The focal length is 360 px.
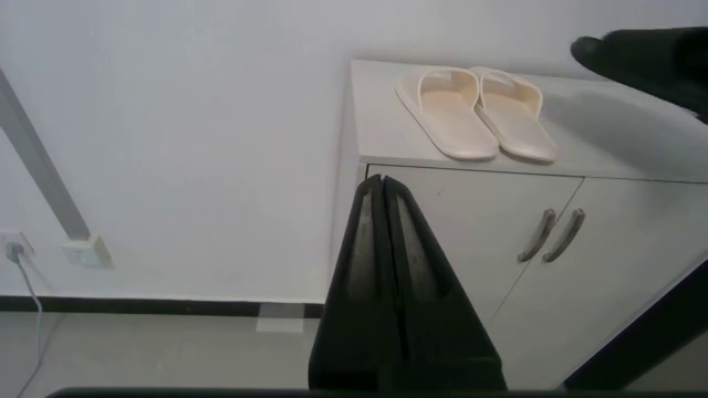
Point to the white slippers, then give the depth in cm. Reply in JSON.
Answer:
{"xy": [476, 100], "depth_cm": 48.2}

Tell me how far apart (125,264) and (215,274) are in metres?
0.228

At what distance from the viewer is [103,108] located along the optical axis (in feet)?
2.205

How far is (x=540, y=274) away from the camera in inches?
22.45

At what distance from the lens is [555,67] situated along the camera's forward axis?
0.688m

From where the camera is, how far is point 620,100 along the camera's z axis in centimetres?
61.9

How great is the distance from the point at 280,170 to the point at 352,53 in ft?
0.938

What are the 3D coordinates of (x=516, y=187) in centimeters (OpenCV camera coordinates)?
(20.3, -2.2, 44.6)

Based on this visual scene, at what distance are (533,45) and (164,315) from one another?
117.2 cm

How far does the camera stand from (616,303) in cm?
63.1

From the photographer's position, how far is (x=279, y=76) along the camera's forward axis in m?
0.653

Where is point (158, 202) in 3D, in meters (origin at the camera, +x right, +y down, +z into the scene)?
(-0.440, -0.004, 0.817)

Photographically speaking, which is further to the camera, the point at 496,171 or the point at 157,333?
the point at 157,333

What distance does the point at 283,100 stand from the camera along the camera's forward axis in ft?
2.228

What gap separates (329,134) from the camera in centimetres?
72.7

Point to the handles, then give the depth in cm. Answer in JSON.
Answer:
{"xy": [566, 236], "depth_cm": 49.9}

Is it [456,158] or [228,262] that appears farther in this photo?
[228,262]

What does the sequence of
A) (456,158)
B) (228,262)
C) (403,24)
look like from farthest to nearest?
(228,262) → (403,24) → (456,158)

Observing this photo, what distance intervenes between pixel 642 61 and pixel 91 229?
1066mm
